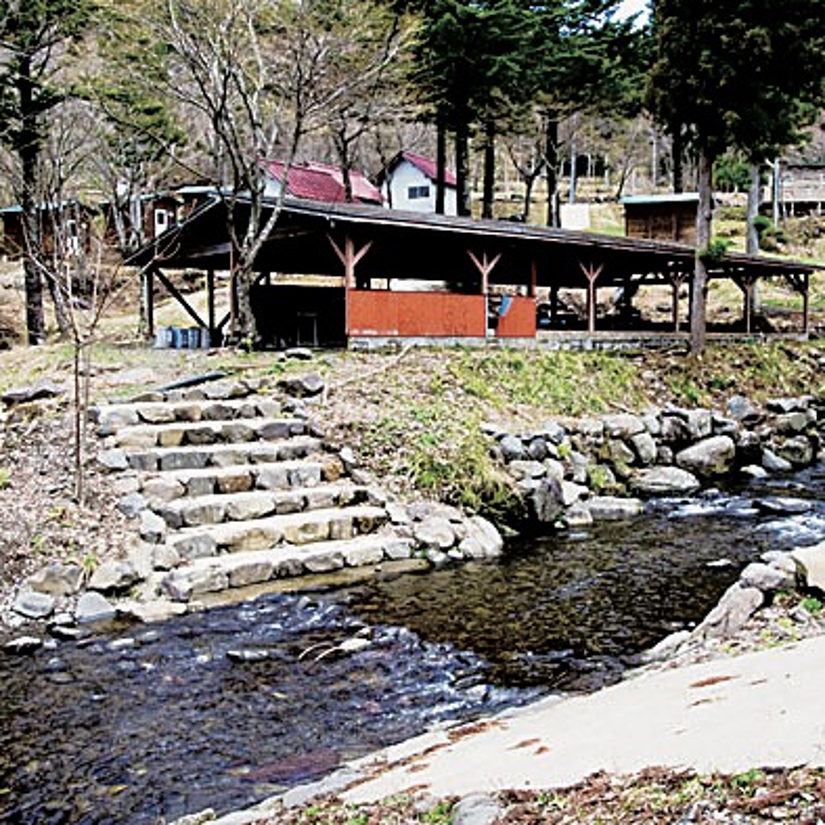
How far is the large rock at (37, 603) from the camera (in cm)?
742.2
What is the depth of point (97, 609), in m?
7.51
